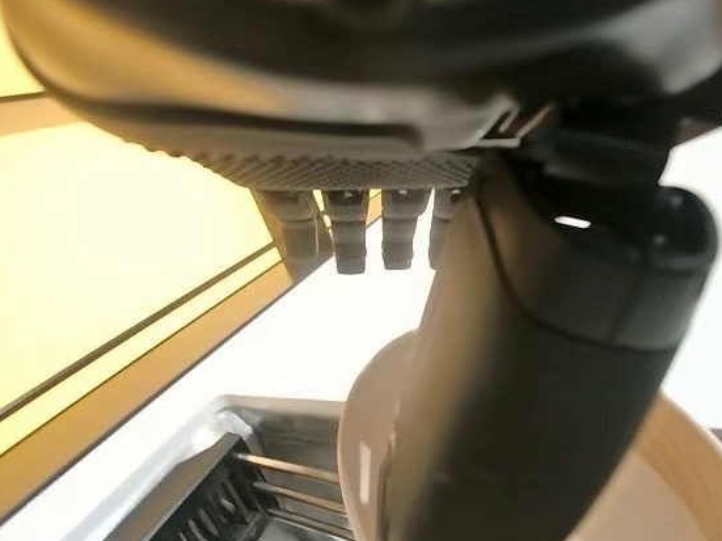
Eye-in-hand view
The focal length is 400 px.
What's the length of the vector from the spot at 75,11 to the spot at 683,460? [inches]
Approx. 8.1 in.

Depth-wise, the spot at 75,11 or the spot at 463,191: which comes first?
The spot at 75,11.

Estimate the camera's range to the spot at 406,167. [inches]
Approx. 2.7 in.

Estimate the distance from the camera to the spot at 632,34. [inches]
Approx. 1.8 in.

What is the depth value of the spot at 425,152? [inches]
Approx. 2.5 in.

